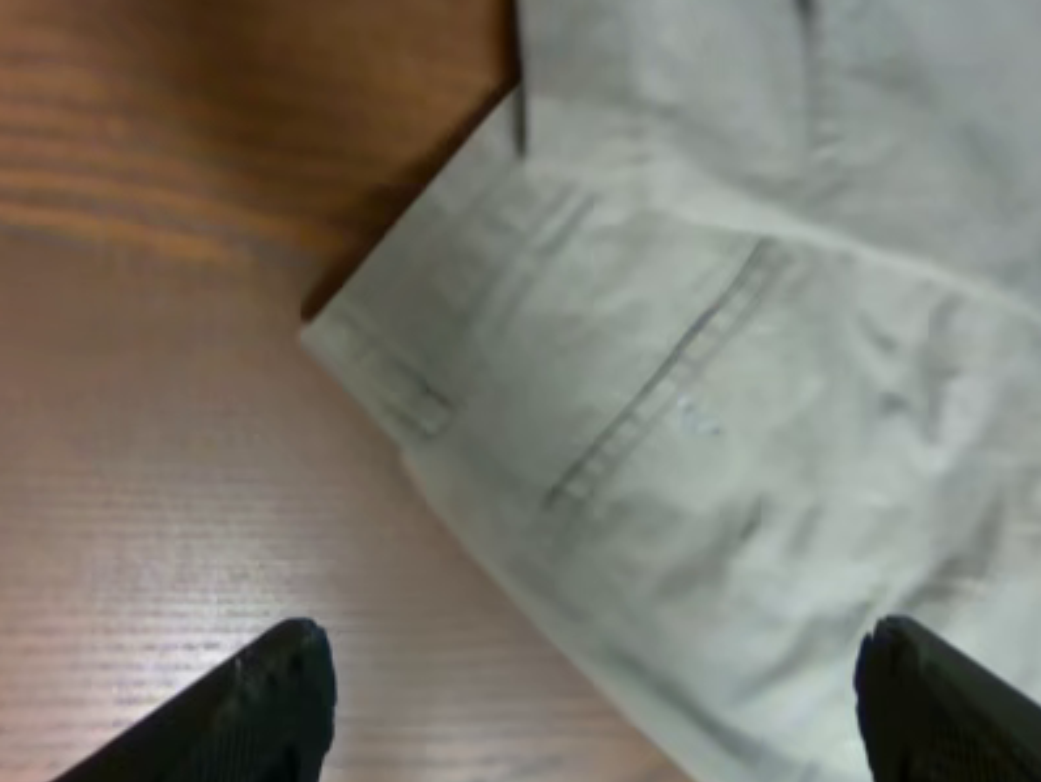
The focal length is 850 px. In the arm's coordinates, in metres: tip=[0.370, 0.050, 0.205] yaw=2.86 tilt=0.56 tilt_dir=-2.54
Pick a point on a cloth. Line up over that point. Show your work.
Cloth: at (927, 194)
Spot straight below the gripper: (372, 438)
Offset right in the image ≈ 0.231 m
Offset up in the image ≈ 0.097 m
Image right, in the arm's axes = (cos(yaw), sin(yaw)) = (cos(2.86), sin(2.86)) = (-0.961, 0.278)
Image up, in the arm's axes = (-sin(yaw), cos(yaw)) = (-0.278, -0.961)
Move = offset right · image right + offset up · image up = 0.231 · (-0.961, 0.278) + 0.097 · (-0.278, -0.961) = (-0.249, -0.029) m
Goal = tip + move = (0.370, 0.050) + (-0.249, -0.029) = (0.121, 0.021) m
Length of the move = √((-0.249)² + (-0.029)²) = 0.251 m
Lined up before moving (within 0.02 m)? 0.251 ≥ 0.02, so no
